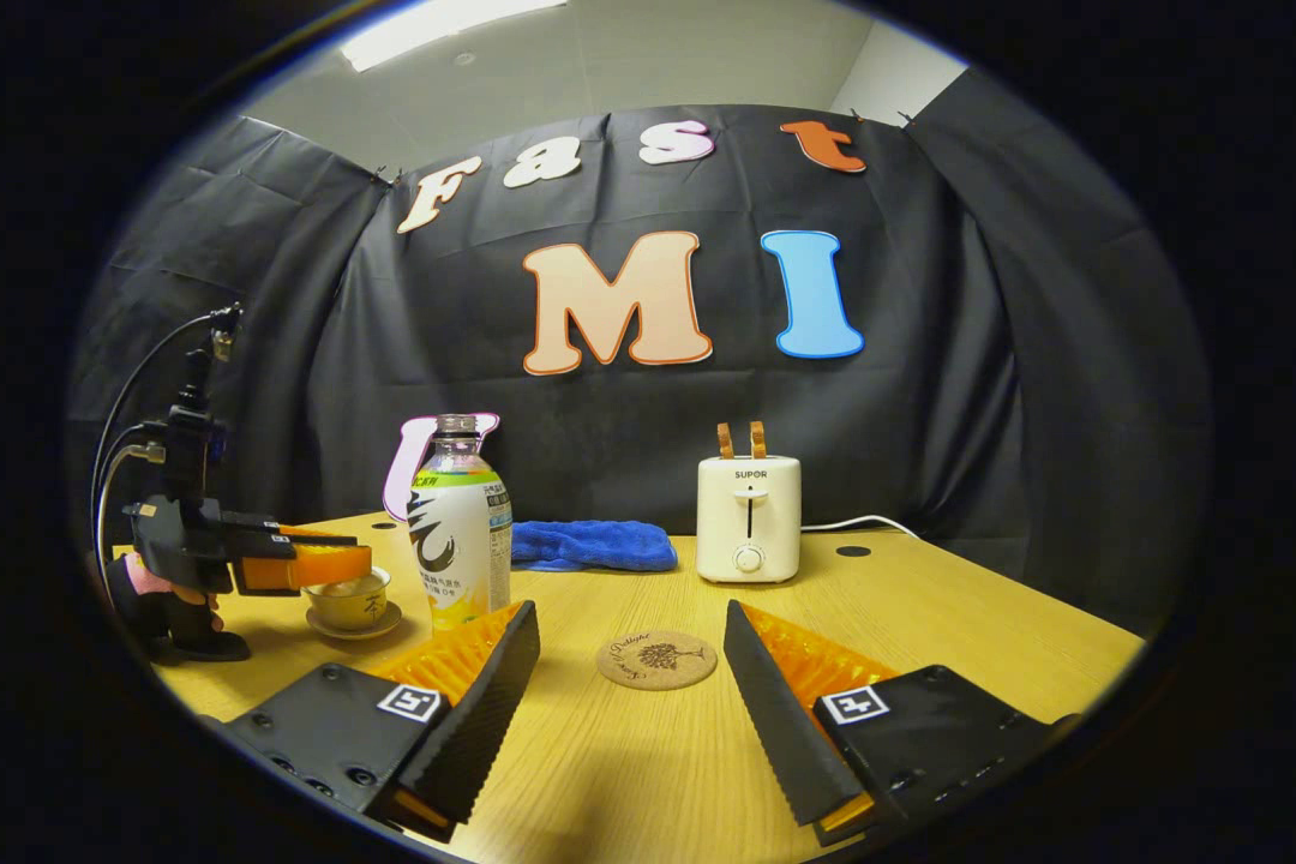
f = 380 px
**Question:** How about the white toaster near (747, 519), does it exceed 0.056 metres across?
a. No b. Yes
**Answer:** b

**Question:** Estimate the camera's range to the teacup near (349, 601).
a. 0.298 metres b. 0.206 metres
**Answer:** b

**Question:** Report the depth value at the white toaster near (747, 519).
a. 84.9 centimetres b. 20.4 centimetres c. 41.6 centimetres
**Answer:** c

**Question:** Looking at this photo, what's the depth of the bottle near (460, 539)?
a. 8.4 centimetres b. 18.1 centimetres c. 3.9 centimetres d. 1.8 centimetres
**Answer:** b

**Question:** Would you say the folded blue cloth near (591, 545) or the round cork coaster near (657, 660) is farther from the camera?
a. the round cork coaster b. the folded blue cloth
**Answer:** b

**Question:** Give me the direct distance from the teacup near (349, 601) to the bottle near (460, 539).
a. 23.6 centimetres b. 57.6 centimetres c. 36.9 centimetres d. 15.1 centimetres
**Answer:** d

